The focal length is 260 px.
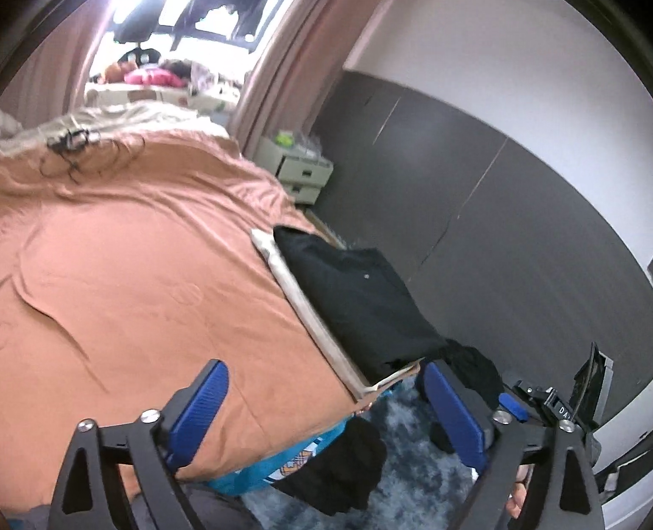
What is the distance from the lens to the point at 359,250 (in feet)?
2.124

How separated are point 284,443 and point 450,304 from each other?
124.3cm

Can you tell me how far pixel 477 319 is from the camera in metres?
1.202

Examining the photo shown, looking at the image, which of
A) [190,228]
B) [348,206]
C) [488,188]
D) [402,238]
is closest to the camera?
[190,228]

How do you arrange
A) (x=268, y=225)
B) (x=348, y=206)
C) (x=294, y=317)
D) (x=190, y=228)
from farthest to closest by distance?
1. (x=348, y=206)
2. (x=268, y=225)
3. (x=190, y=228)
4. (x=294, y=317)

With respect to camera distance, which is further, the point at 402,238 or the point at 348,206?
the point at 348,206

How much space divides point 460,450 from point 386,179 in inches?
63.03

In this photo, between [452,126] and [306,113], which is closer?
[452,126]

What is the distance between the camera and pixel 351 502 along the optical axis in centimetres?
51.8

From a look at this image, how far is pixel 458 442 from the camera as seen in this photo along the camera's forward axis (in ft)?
0.253

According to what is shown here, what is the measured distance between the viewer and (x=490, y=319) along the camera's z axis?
1.151 metres

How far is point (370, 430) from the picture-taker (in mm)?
737

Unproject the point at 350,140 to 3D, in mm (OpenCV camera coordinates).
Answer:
(168, -875, 1678)

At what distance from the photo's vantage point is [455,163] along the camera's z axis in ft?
4.002

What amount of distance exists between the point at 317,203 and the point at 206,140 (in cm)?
112.9

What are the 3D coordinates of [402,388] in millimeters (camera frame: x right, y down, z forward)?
(318, 510, 974)

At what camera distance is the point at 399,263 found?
150.7 cm

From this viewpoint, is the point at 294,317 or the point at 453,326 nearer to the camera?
the point at 294,317

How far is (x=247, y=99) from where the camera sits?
4.569 ft

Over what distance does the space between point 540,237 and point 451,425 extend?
131.4cm

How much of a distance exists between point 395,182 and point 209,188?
1110 millimetres

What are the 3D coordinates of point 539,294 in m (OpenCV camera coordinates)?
(1.042, 0.114, 0.964)

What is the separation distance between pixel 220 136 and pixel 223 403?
106.4 cm
